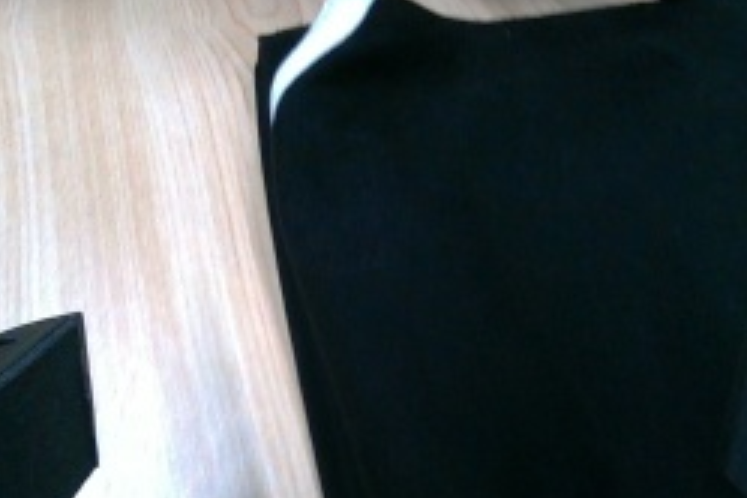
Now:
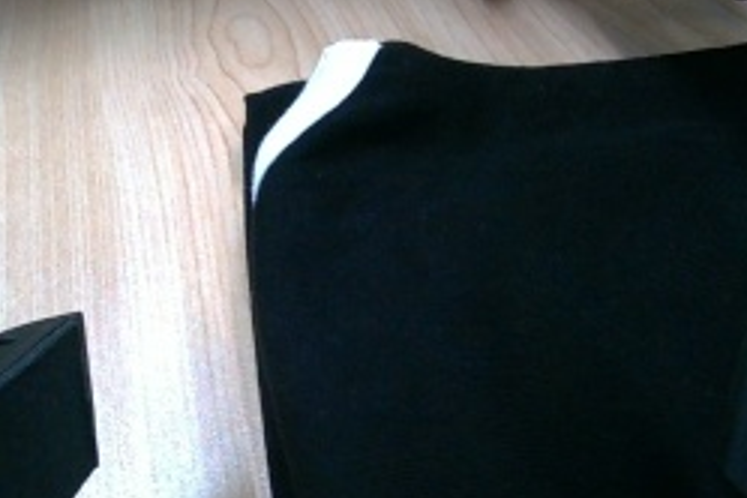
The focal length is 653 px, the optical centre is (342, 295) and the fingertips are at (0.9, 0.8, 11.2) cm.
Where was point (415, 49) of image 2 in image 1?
[404, 1]
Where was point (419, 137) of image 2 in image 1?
[408, 73]
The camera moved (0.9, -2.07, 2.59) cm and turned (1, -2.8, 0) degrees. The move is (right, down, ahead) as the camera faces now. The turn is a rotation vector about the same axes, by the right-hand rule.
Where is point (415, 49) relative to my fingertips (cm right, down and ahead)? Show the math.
Same point in image 1: (404, 1)
Lens distortion: small
With the camera's turn undone = (404, 1) rotated by (-1, 2.8, 0) degrees = (436, 13)
Shift in y = 13 - 49 = -36 px
Pixels from centre = 13 - 295 = -282 px
Depth = (focal length * move down - pixels from centre * move ahead) / shift = (653 * (-2.07) - (-282) * 2.59) / (-36) = (-1351.71 - (-730.38)) / (-36) = -621.33 / (-36) = 17.3 cm
Right of the camera = (x - centre x) * depth / focal length = (415 - 342) * 17.3 / 653 = 1.9 cm
Down from the camera = (y - centre y) * depth / focal length = (49 - 295) * 17.3 / 653 = -6.5 cm
Offset = (right, down, depth) - fingertips = (1.9, -6.5, 17.3) - (0.9, 0.8, 11.2) = (1.0, -7.3, 6.1) cm
Would the fingertips close on that exact spot? no
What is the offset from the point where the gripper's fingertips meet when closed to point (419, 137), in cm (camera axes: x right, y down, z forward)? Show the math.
Same point in image 1: (408, 73)
Lens distortion: small
With the camera's turn undone = (408, 73) rotated by (-1, 2.8, 0) degrees = (440, 84)
Shift in y = 84 - 137 = -53 px
Pixels from centre = 84 - 295 = -211 px
Depth = (focal length * move down - pixels from centre * move ahead) / shift = (653 * (-2.07) - (-211) * 2.59) / (-53) = (-1351.71 - (-546.49)) / (-53) = -805.22 / (-53) = 15.2 cm
Right of the camera = (x - centre x) * depth / focal length = (419 - 342) * 15.2 / 653 = 1.8 cm
Down from the camera = (y - centre y) * depth / focal length = (137 - 295) * 15.2 / 653 = -3.7 cm
Offset = (right, down, depth) - fingertips = (1.8, -3.7, 15.2) - (0.9, 0.8, 11.2) = (0.9, -4.5, 4.0) cm
Would the fingertips close on that exact spot? no
